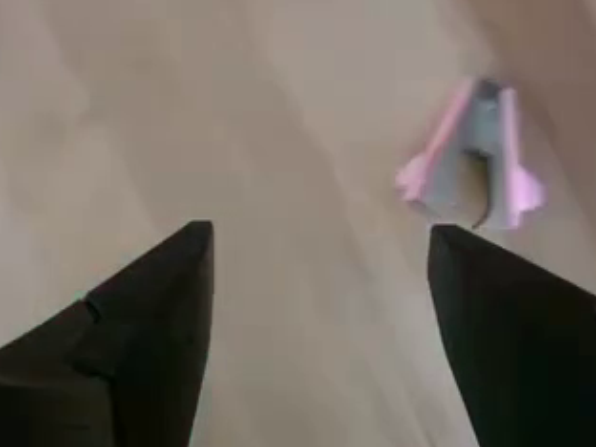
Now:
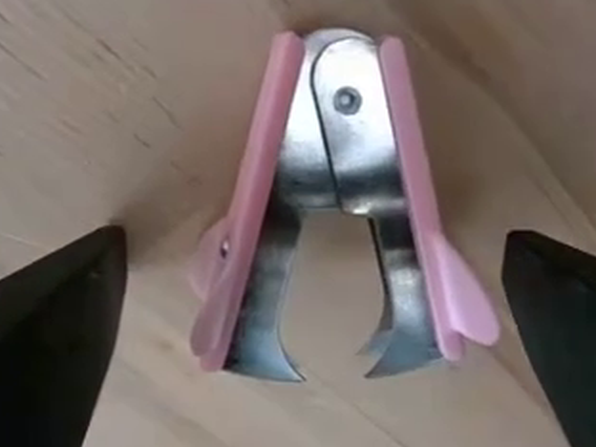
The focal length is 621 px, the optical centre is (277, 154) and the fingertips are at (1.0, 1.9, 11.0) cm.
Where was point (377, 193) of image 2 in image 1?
[493, 149]
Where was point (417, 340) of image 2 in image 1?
[501, 215]
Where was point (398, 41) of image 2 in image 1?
[512, 89]
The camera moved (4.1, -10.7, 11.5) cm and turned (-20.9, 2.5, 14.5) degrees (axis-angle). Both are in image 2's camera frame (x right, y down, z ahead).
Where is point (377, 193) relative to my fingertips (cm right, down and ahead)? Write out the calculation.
Match in image 1: (493, 149)
Lens distortion: small
Without the rotation = (493, 149) rotated by (20.9, -2.5, -14.5) degrees = (442, -142)
Disparity in y = -142 - 193 = -335 px
Pixels from centre = -142 - 154 = -296 px
Depth = (focal length * move down - pixels from centre * move ahead) / disparity = (621 * (-10.7) - (-296) * 11.5) / (-335) = (-6644.7 - (-3404)) / (-335) = -3240.7 / (-335) = 9.7 cm
Right of the camera = (x - centre x) * depth / focal length = (377 - 277) * 9.7 / 621 = 1.6 cm
Down from the camera = (y - centre y) * depth / focal length = (193 - 154) * 9.7 / 621 = 0.6 cm
From the fingertips = (right, down, depth) - fingertips = (1.6, 0.6, 9.7) - (1.0, 1.9, 11.0) = (0.6, -1.3, -1.3) cm
Is that point where the fingertips would close? maybe
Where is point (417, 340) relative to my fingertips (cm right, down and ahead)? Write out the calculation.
Match in image 1: (501, 215)
Lens distortion: small
Without the rotation = (501, 215) rotated by (20.9, -2.5, -14.5) degrees = (460, -70)
Disparity in y = -70 - 340 = -410 px
Pixels from centre = -70 - 154 = -224 px
Depth = (focal length * move down - pixels from centre * move ahead) / disparity = (621 * (-10.7) - (-224) * 11.5) / (-410) = (-6644.7 - (-2576)) / (-410) = -4068.7 / (-410) = 9.9 cm
Right of the camera = (x - centre x) * depth / focal length = (417 - 277) * 9.9 / 621 = 2.2 cm
Down from the camera = (y - centre y) * depth / focal length = (340 - 154) * 9.9 / 621 = 3.0 cm
From the fingertips = (right, down, depth) - fingertips = (2.2, 3.0, 9.9) - (1.0, 1.9, 11.0) = (1.2, 1.1, -1.1) cm
Is that point where the fingertips would close? yes
